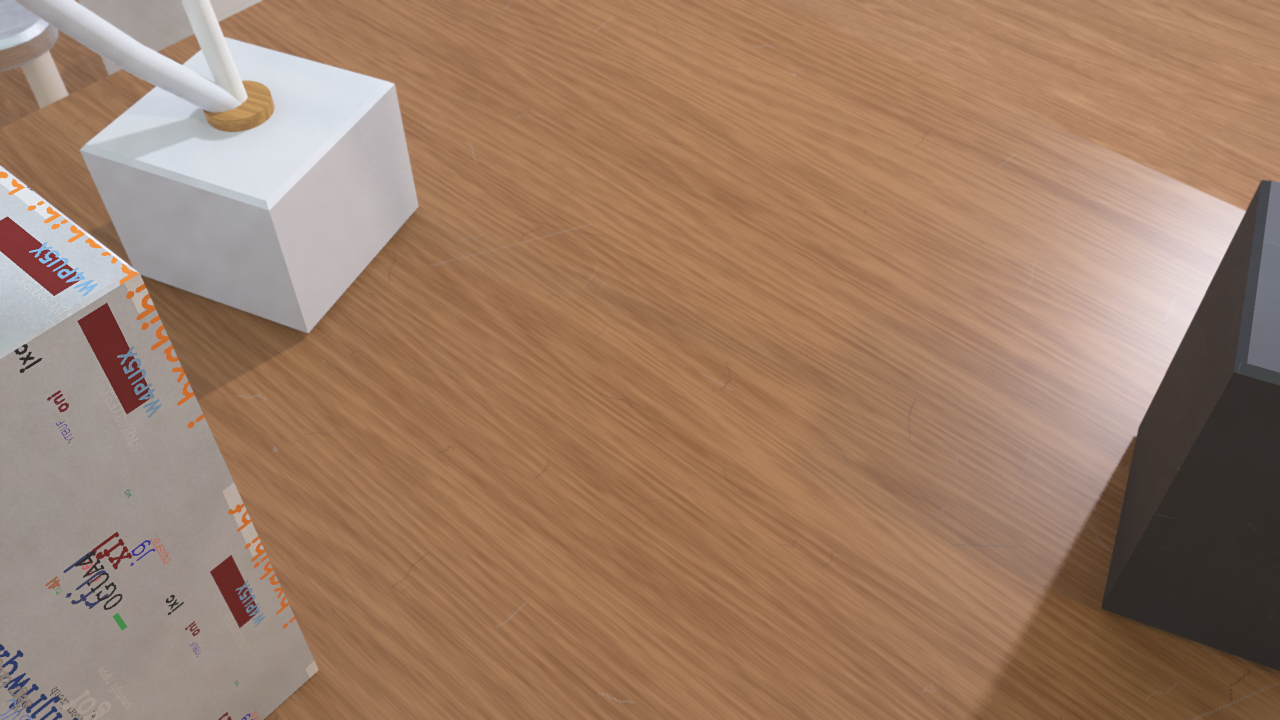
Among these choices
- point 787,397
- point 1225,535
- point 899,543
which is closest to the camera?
point 1225,535

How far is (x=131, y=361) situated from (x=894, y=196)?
13.17 inches

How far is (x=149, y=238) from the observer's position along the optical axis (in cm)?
43.3

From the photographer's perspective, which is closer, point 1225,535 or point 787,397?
point 1225,535

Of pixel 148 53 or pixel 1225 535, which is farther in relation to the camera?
pixel 148 53

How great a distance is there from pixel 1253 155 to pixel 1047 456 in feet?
4.899

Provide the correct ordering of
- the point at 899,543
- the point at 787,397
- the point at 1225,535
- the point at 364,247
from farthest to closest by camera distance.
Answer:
the point at 364,247
the point at 787,397
the point at 899,543
the point at 1225,535

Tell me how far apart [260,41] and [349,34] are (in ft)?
0.140

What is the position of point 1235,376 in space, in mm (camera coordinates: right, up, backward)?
(140, -4, -274)

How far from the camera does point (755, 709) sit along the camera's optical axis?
1.100ft

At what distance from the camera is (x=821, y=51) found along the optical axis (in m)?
0.557

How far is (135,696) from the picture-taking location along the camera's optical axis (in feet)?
0.932

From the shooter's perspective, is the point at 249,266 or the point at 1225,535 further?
the point at 249,266

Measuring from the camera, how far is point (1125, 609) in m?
0.350

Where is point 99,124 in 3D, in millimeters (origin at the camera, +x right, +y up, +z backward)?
(-242, 106, -523)

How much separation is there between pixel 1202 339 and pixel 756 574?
147mm

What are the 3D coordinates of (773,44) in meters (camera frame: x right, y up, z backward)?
(0.064, 0.152, -0.561)

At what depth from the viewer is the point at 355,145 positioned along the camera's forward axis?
42.5 cm

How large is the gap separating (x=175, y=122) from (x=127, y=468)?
0.212 meters

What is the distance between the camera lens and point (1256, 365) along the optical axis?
0.272m

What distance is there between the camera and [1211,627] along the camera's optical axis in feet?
1.113

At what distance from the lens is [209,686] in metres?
0.306

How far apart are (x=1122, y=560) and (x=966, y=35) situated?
1670 millimetres
